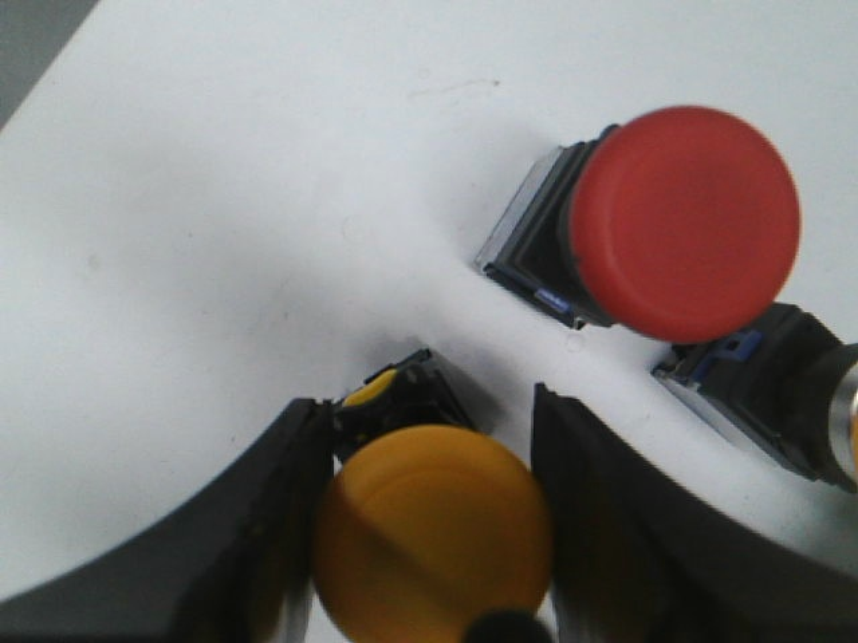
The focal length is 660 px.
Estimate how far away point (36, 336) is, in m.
0.16
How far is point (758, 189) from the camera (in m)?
0.11
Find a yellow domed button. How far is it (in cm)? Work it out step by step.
Location: (433, 523)
Opposite edges: (315, 533), (550, 533)
Size in the image = 550 − 315 = 235 px
True size ≈ 3.7 cm
Depth = focal length × true size ÷ size in the image = 660 × 3.7 ÷ 235 = 10.4 cm
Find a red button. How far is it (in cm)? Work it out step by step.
Location: (684, 213)
Opposite edges: (636, 328), (734, 118)
Size in the image = √((734 − 636)² + (328 − 118)²) = 232 px
True size ≈ 3.7 cm
Depth = focal length × true size ÷ size in the image = 660 × 3.7 ÷ 232 = 10.5 cm
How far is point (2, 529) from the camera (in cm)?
16.4
